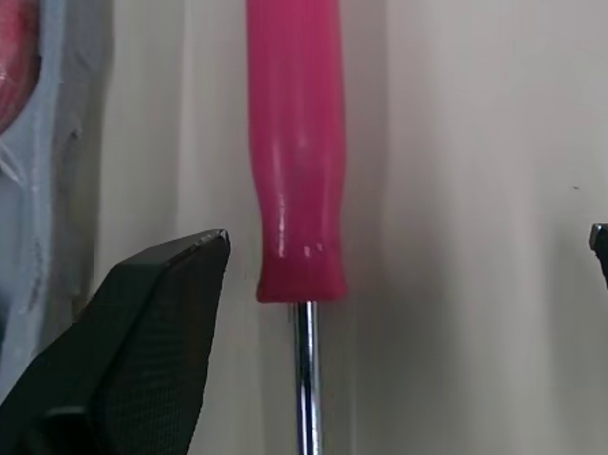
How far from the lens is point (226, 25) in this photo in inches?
5.20

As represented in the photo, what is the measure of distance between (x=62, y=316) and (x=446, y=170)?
0.09 meters

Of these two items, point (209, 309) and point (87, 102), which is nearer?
point (209, 309)

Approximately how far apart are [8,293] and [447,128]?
0.10 metres

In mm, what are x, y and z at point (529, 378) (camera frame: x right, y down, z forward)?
(47, 32, 111)

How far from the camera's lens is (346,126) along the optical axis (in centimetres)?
12.4

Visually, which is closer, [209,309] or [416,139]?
[209,309]

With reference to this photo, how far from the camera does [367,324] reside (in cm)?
11.7

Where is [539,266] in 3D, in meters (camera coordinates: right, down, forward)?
(0.051, 0.008, 0.113)

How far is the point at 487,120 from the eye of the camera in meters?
0.12

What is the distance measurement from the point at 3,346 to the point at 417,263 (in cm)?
8.4

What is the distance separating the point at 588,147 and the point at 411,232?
0.146ft

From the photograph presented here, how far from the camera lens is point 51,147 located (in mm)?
114

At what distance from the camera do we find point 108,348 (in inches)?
2.53

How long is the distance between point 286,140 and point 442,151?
0.04 meters

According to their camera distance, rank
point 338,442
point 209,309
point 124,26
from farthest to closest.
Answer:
point 124,26
point 338,442
point 209,309

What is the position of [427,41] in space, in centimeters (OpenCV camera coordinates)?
(2.9, -4.4, 12.4)

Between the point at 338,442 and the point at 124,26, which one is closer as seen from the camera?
the point at 338,442

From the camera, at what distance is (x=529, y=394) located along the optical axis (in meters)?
0.11

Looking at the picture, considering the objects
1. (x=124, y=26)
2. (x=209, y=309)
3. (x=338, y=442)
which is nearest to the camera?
(x=209, y=309)

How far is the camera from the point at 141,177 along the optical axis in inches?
5.07

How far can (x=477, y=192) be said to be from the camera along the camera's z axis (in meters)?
0.12

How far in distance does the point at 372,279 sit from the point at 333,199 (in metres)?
0.02
